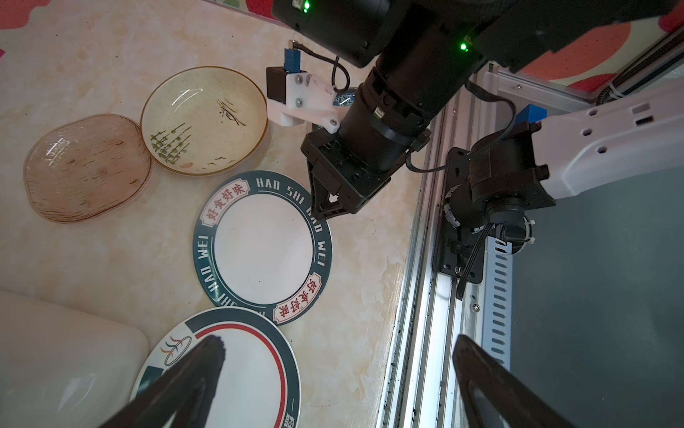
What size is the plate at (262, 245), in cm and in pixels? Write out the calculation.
Real size ≈ 19.5 cm
Edge pixels: (196, 223), (330, 265)
Size in the image = √((330 − 196)² + (265 − 223)²) = 140 px
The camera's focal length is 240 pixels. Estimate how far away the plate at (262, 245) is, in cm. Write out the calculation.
Depth = focal length × real size ÷ size in the image = 240 × 19.5 ÷ 140 = 33.4 cm
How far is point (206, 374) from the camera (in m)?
0.083
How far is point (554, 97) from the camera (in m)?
0.465
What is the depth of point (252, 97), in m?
0.383
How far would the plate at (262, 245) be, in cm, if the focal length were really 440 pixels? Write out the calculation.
Depth = focal length × real size ÷ size in the image = 440 × 19.5 ÷ 140 = 61.3 cm
